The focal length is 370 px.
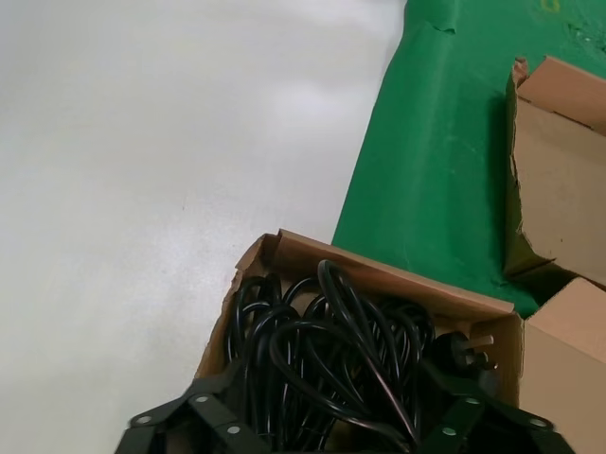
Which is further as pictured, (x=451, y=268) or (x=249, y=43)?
(x=249, y=43)

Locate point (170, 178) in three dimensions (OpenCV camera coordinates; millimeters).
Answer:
(-112, -43, 310)

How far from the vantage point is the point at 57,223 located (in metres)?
0.28

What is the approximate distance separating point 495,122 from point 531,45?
0.17m

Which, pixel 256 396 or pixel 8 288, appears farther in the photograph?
pixel 8 288

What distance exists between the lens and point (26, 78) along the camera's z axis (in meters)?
0.32

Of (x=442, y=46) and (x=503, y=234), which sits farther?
(x=442, y=46)

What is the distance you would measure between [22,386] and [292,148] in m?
0.27

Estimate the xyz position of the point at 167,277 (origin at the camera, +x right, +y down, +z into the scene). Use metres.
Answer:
(-0.103, 0.036, 0.278)

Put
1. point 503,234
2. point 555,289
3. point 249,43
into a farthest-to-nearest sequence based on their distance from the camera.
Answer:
point 249,43
point 503,234
point 555,289

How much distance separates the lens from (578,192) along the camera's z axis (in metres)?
0.40

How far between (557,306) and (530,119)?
10.19 inches

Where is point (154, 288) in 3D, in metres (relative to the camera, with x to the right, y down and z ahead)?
(-0.111, 0.044, 0.273)

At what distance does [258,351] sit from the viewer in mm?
220

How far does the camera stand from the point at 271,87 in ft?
1.22

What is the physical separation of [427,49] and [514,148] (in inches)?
5.89

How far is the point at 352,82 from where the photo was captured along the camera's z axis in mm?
401

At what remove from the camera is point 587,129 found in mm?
449

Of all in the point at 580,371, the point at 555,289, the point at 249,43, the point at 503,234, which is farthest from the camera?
the point at 249,43

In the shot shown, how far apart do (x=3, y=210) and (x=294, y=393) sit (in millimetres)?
248

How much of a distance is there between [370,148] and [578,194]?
0.24m

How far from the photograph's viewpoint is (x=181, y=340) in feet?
0.86

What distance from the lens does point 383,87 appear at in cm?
40.3
